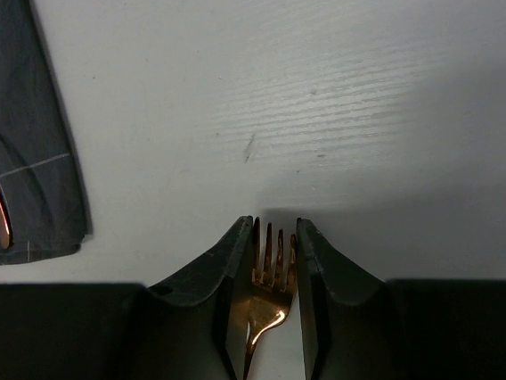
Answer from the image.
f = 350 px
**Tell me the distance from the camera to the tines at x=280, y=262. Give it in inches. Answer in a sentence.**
From the lens, the tines at x=280, y=262 are about 6.0 inches away.

